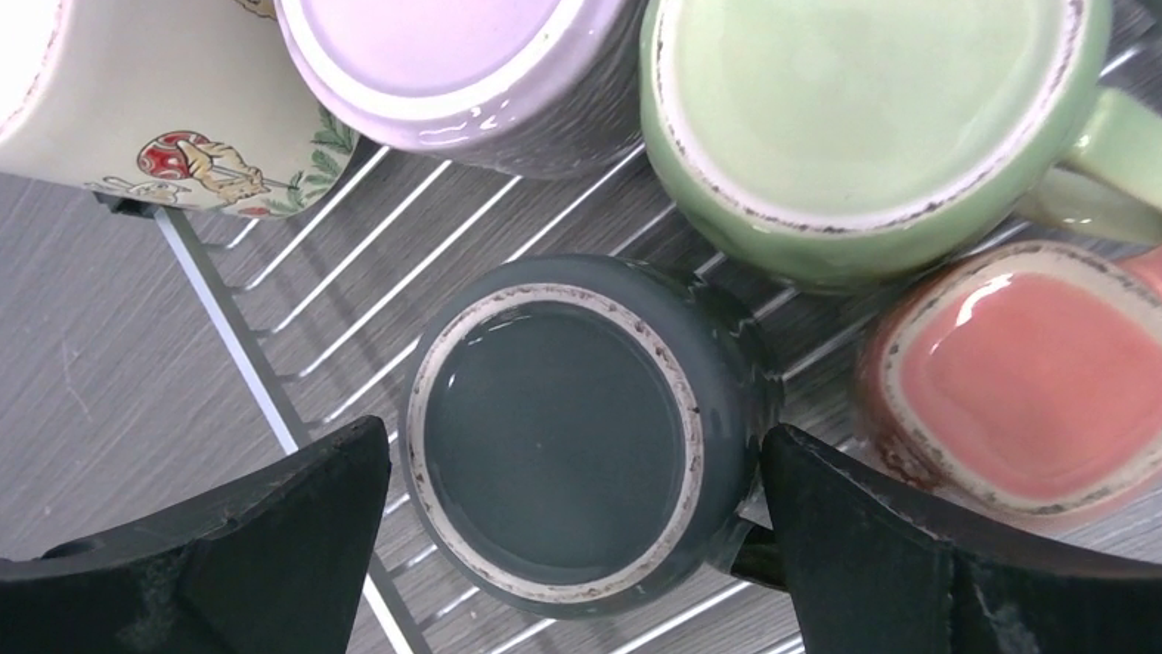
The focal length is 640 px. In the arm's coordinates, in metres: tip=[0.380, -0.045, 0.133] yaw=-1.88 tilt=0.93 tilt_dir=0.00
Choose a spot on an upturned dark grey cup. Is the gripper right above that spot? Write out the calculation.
Upturned dark grey cup: at (560, 427)
Going straight down, the gripper lands at: (572, 437)
Offset right in the image ≈ 0.006 m
Offset up in the image ≈ 0.004 m
Image right, in the arm's axes = (cos(yaw), sin(yaw)) = (cos(-1.88), sin(-1.88)) = (-0.304, -0.953)
Image up, in the arm's axes = (-sin(yaw), cos(yaw)) = (0.953, -0.304)
Move = offset right × image right + offset up × image up = 0.006 × (-0.304, -0.953) + 0.004 × (0.953, -0.304) = (0.002, -0.007) m
Goal = tip + move = (0.380, -0.045) + (0.002, -0.007) = (0.382, -0.052) m
Distance to move = √(0.002² + (-0.007)²) = 0.007 m
Lined up (within 0.02 m)? 0.007 < 0.02, so yes
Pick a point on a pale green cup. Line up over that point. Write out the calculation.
Pale green cup: at (868, 117)
Going straight down, the gripper lands at: (572, 437)
Offset right in the image ≈ 0.063 m
Offset up in the image ≈ 0.060 m
Image right, in the arm's axes = (cos(yaw), sin(yaw)) = (cos(-1.88), sin(-1.88)) = (-0.304, -0.953)
Image up, in the arm's axes = (-sin(yaw), cos(yaw)) = (0.953, -0.304)
Move = offset right × image right + offset up × image up = 0.063 × (-0.304, -0.953) + 0.060 × (0.953, -0.304) = (0.038, -0.078) m
Goal = tip + move = (0.380, -0.045) + (0.038, -0.078) = (0.418, -0.123) m
Distance to move = √(0.038² + (-0.078)²) = 0.087 m
Already lined up (within 0.02 m)? 0.087 ≥ 0.02, so no
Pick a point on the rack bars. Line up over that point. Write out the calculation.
Rack bars: at (349, 256)
Going straight down, the gripper lands at: (572, 437)
Offset right in the image ≈ -0.166 m
Offset up in the image ≈ 0.068 m
Image right, in the arm's axes = (cos(yaw), sin(yaw)) = (cos(-1.88), sin(-1.88)) = (-0.304, -0.953)
Image up, in the arm's axes = (-sin(yaw), cos(yaw)) = (0.953, -0.304)
Move = offset right × image right + offset up × image up = -0.166 × (-0.304, -0.953) + 0.068 × (0.953, -0.304) = (0.115, 0.138) m
Goal = tip + move = (0.380, -0.045) + (0.115, 0.138) = (0.495, 0.093) m
Distance to move = √(0.115² + 0.138²) = 0.180 m
Already lined up (within 0.02 m)? 0.180 ≥ 0.02, so no
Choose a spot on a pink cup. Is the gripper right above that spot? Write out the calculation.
Pink cup: at (1046, 383)
Going straight down, the gripper lands at: (572, 437)
Offset right in the image ≈ 0.090 m
Offset up in the image ≈ 0.014 m
Image right, in the arm's axes = (cos(yaw), sin(yaw)) = (cos(-1.88), sin(-1.88)) = (-0.304, -0.953)
Image up, in the arm's axes = (-sin(yaw), cos(yaw)) = (0.953, -0.304)
Move = offset right × image right + offset up × image up = 0.090 × (-0.304, -0.953) + 0.014 × (0.953, -0.304) = (-0.014, -0.090) m
Goal = tip + move = (0.380, -0.045) + (-0.014, -0.090) = (0.366, -0.135) m
Distance to move = √((-0.014)² + (-0.090)²) = 0.091 m
Lined up (within 0.02 m)? 0.091 ≥ 0.02, so no
